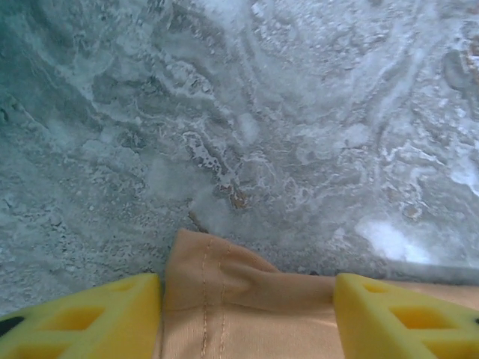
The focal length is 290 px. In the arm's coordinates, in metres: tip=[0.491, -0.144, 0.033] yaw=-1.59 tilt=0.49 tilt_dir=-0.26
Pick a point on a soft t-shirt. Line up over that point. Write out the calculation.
Soft t-shirt: at (239, 314)
Going straight down, the gripper lands at: (246, 287)
Error right in the picture ≈ -0.003 m
Error up in the picture ≈ -0.010 m
Picture right, in the arm's axes = (cos(yaw), sin(yaw)) = (cos(-1.59), sin(-1.59)) = (-0.019, -1.000)
Picture up, in the arm's axes = (-sin(yaw), cos(yaw)) = (1.000, -0.019)
Move = error right × picture right + error up × picture up = -0.003 × (-0.019, -1.000) + (-0.010) × (1.000, -0.019) = (-0.010, 0.003) m
New position = tip + move = (0.491, -0.144) + (-0.010, 0.003) = (0.481, -0.141) m
Distance to move = √((-0.010)² + 0.003²) = 0.010 m
Already lined up (within 0.02 m)? 0.010 < 0.02, so yes
